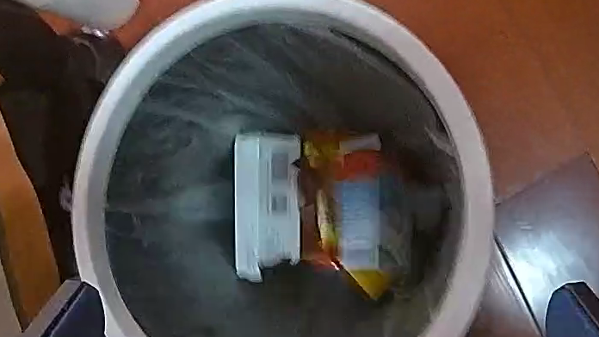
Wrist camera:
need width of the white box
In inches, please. 2 in
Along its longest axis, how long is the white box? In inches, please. 4 in
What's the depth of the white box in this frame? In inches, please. 17 in
